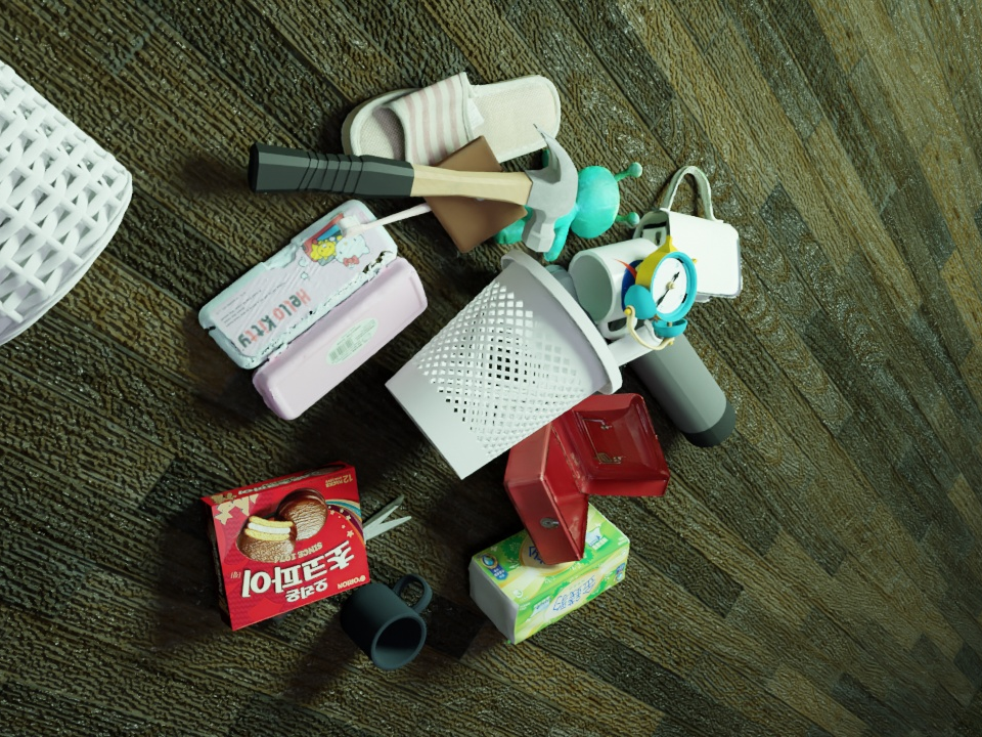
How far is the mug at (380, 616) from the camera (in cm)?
109.7
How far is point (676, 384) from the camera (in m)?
1.248
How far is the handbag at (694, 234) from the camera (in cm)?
124.2
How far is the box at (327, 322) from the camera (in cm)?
93.8
